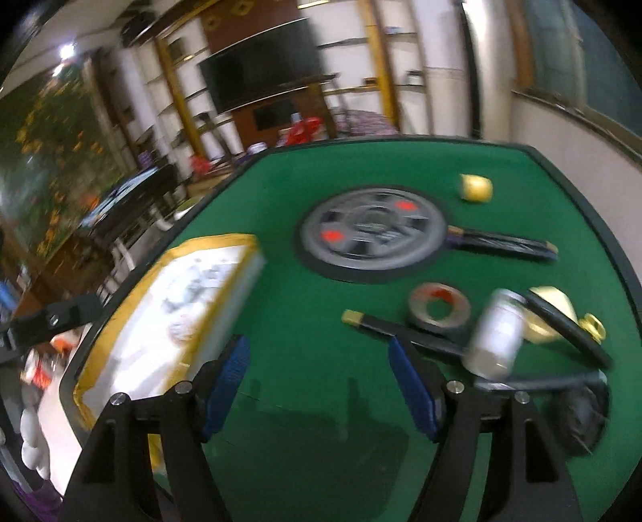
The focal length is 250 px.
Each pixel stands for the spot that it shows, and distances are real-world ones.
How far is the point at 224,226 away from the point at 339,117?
4.850 feet

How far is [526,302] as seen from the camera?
0.16 meters

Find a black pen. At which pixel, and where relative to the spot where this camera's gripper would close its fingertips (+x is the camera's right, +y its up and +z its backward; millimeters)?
[384, 323], offset (56, -10, -80)

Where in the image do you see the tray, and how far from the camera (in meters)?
[244,277], 0.285 meters

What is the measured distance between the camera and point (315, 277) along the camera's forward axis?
0.949 ft

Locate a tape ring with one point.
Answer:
(439, 307)

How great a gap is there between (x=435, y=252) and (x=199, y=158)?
2.82 m

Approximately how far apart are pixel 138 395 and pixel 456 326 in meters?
0.34

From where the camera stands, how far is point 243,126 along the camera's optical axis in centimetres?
218.2

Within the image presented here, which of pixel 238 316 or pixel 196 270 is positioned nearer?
pixel 238 316

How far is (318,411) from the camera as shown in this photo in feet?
0.58

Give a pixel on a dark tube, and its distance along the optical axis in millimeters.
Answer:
[501, 241], 237 millimeters

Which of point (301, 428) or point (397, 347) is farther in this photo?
point (301, 428)

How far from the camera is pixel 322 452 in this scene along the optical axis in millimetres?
151

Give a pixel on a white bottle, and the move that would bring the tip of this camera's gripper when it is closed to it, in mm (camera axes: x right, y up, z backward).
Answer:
(497, 333), offset (129, -9, -13)

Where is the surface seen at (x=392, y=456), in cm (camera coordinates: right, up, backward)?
(5.3, -13.5, -13.7)

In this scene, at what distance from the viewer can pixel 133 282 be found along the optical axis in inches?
14.91

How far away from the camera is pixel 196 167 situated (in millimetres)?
2307

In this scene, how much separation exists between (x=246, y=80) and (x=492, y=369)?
2565mm

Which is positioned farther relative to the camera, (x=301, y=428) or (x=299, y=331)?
(x=299, y=331)

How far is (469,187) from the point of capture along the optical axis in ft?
1.00

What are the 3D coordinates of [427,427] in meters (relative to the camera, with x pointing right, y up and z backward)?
(0.035, -0.051, -0.063)
